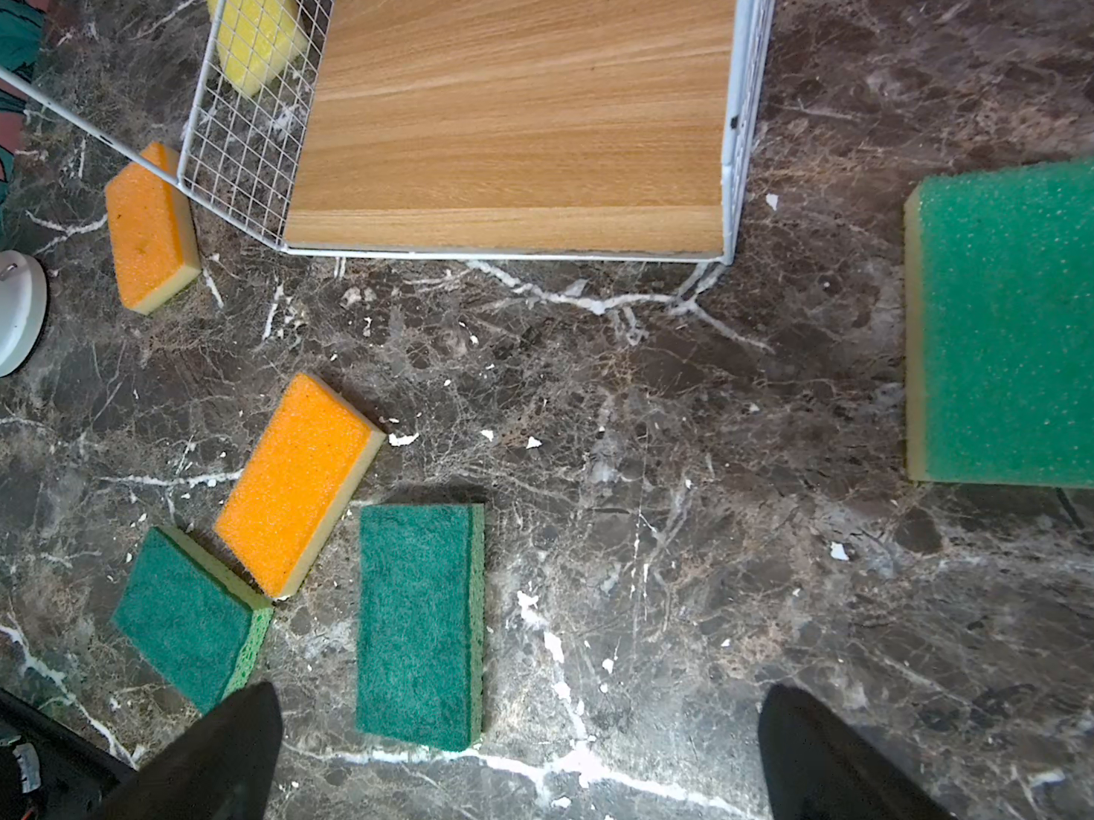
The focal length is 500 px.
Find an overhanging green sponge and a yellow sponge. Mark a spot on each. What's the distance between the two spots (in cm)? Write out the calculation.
Overhanging green sponge: at (191, 614), depth ≈ 33.1 cm
Yellow sponge: at (315, 450), depth ≈ 31.0 cm
Difference across the image ≈ 13.7 cm
Depth difference = 33.1 - 31.0 = 2.1 cm
Distance = sqrt(difference across the image^2 + depth difference^2) = sqrt(13.7^2 + 2.1^2) = 13.9 cm
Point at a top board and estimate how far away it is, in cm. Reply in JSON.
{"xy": [518, 119], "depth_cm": 29.4}
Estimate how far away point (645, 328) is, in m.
0.264
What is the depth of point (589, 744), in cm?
24.8
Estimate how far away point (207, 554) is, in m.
0.355
